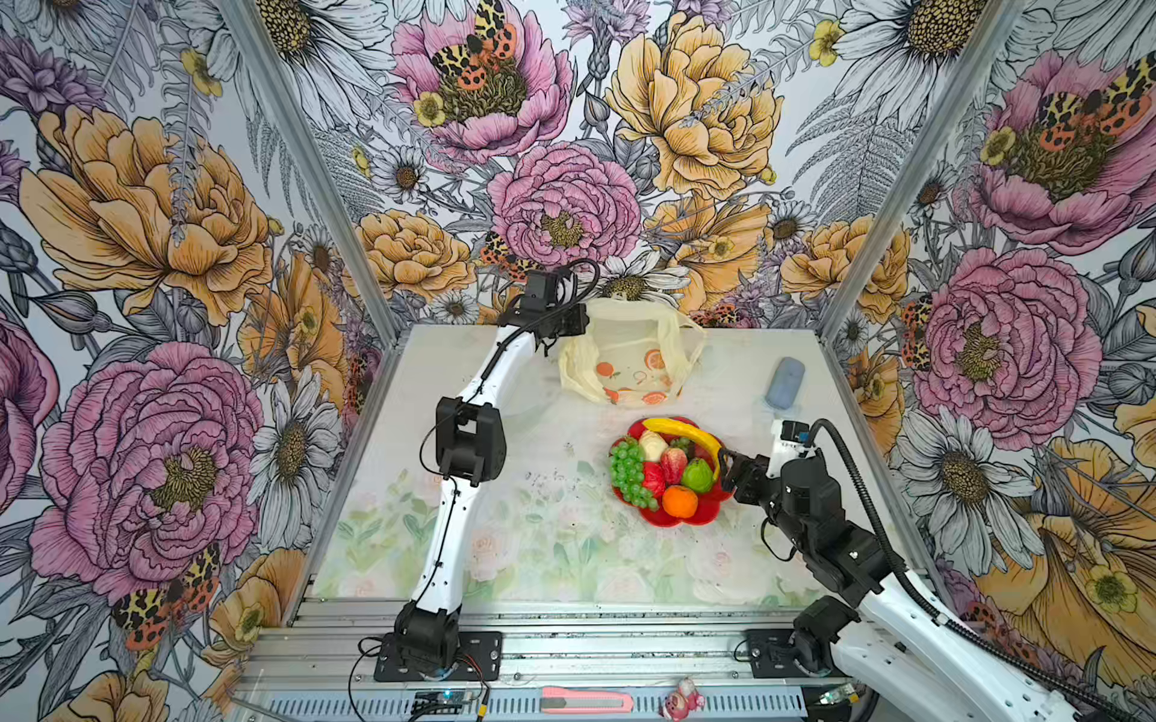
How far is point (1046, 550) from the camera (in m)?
0.684
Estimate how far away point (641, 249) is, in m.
1.085
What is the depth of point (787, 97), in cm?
82.8
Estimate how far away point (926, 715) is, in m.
0.532
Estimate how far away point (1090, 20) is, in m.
0.615
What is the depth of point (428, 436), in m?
0.618
